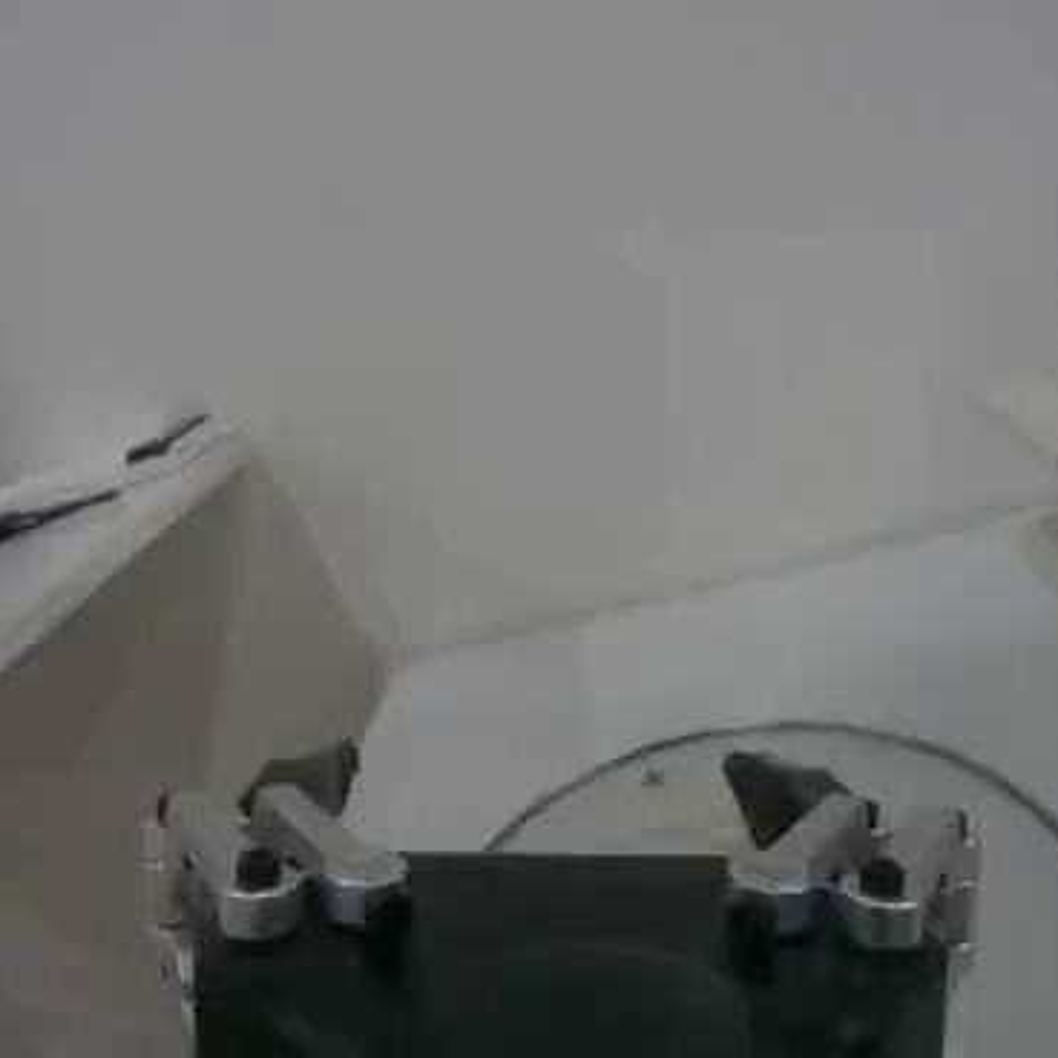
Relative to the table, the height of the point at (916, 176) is 233 millimetres.
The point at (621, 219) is 269 millimetres above the table.
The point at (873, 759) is 0 millimetres above the table.
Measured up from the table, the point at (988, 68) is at 280 millimetres.
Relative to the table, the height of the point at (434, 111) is 373 millimetres.
